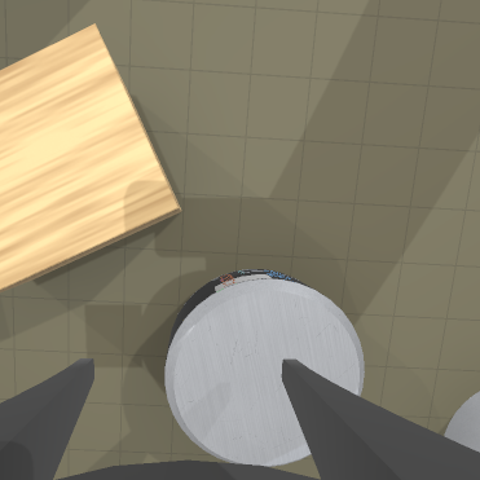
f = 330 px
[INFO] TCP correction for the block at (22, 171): left by 5.1 cm, up by 6.4 cm
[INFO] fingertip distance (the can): 3.4 cm
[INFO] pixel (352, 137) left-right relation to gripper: right
